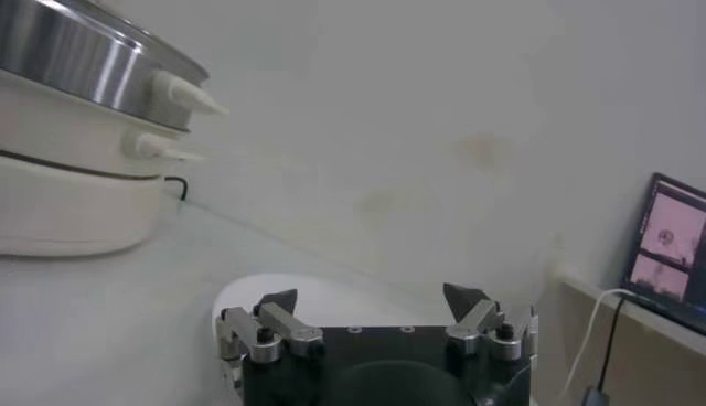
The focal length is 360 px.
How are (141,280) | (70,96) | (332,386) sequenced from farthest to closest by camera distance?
(141,280) > (70,96) > (332,386)

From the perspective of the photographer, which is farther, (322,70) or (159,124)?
(322,70)

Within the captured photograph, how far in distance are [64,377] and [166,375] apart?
0.06m

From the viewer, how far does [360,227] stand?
0.72m

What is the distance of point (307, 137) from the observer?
703 millimetres

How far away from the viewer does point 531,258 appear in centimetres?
72.7

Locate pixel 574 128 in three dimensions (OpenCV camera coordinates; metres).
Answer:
(0.428, -0.159, 0.707)

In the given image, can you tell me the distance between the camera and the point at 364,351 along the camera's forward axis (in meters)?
0.15

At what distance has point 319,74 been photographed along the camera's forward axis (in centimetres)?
69.5

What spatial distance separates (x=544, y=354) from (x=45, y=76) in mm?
869

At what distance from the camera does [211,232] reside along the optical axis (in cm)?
59.9

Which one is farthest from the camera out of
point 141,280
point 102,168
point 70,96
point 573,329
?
point 573,329

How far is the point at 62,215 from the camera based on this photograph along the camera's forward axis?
31.6 centimetres

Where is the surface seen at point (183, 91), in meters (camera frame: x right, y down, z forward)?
(-0.160, -0.110, 0.337)

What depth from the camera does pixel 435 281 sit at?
73.1 centimetres

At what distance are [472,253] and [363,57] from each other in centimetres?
43.6

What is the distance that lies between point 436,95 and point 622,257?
498 millimetres

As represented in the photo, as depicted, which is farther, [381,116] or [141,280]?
[381,116]

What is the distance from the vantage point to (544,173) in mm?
713

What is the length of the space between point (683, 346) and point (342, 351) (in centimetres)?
52.1

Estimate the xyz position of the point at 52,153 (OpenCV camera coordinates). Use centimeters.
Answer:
(-24.9, -4.6, 29.5)

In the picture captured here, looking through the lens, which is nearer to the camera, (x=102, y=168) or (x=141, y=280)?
(x=102, y=168)

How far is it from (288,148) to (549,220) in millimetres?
537
